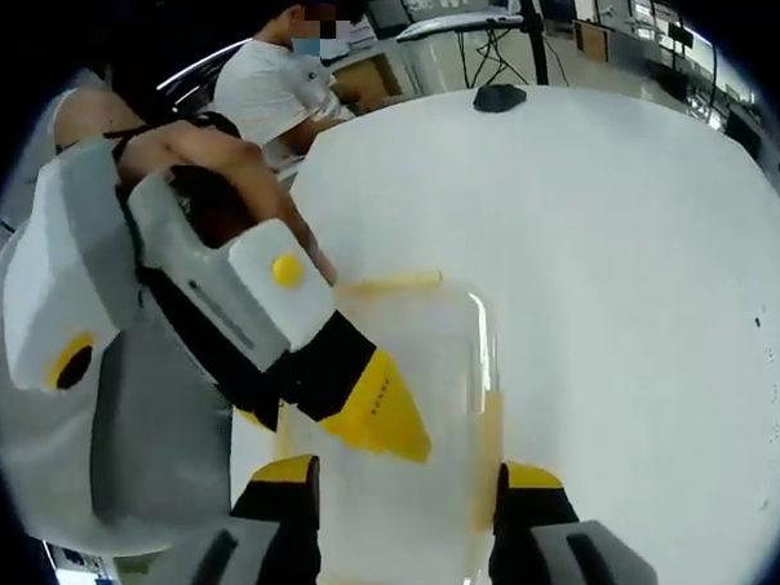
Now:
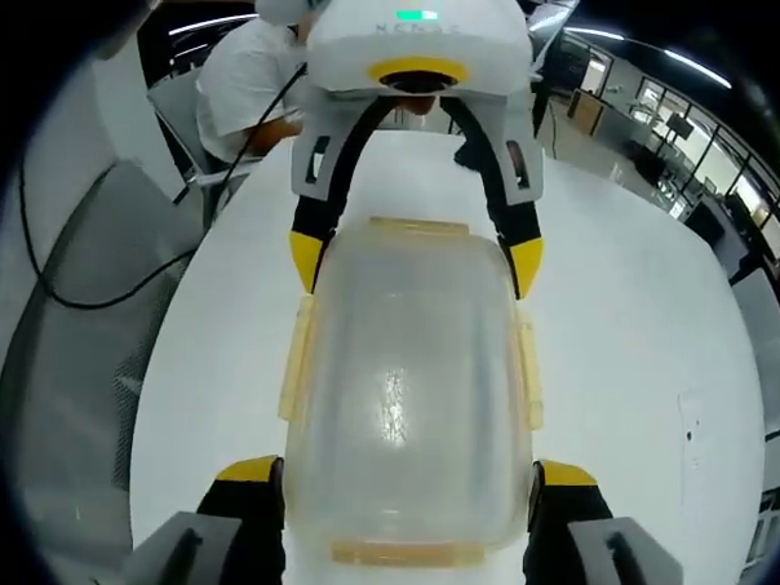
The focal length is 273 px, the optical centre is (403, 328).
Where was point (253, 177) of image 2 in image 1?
[305, 168]
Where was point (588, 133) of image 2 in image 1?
[603, 61]
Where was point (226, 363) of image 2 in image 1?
hidden
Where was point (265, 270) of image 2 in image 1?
[339, 228]
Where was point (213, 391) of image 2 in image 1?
hidden
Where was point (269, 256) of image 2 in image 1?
[339, 218]
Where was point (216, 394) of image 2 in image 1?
hidden
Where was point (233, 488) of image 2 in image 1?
on the gripper
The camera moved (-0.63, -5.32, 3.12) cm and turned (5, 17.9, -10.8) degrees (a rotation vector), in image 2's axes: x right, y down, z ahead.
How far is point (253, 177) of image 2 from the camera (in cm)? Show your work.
Same point in image 1: (305, 168)
Lens distortion: too large to triangulate
Depth by eye: about 31.7 cm
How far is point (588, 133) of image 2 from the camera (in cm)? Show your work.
Same point in image 1: (603, 61)
Lens distortion: too large to triangulate
Depth by eye: about 279.8 cm
